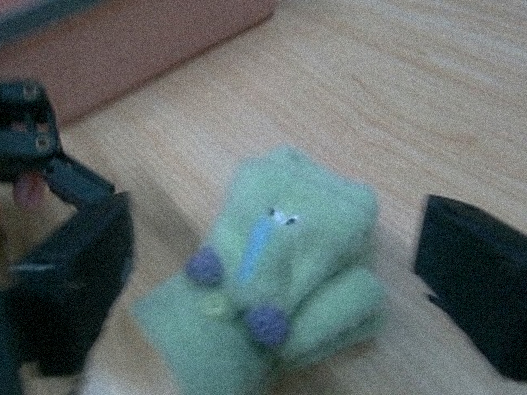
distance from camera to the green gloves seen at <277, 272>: 13.9 cm
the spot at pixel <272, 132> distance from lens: 24.6 cm
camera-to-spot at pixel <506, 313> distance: 6.9 cm
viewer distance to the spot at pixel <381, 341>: 16.5 cm
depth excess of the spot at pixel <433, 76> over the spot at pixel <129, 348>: 10.1 cm
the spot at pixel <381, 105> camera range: 25.4 cm
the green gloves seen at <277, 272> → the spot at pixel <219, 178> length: 10.1 cm
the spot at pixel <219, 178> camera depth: 22.5 cm
